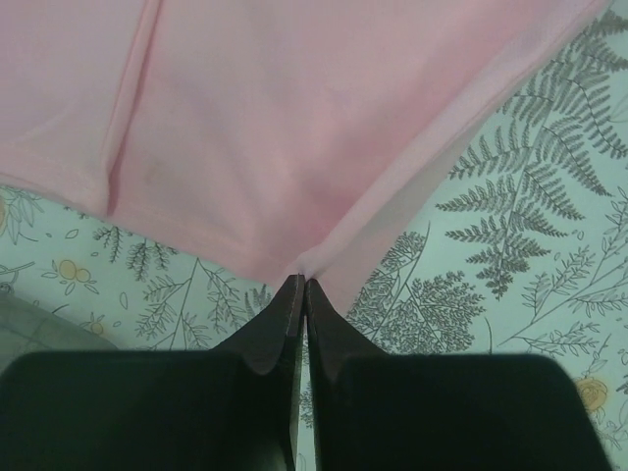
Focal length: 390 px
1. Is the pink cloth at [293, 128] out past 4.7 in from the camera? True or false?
True
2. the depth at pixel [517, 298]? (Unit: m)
0.230 m
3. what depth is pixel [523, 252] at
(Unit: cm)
22.2 cm
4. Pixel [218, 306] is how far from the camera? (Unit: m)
0.240 m
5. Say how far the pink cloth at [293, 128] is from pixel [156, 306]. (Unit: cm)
13.9 cm
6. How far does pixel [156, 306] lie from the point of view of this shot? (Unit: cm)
24.2 cm
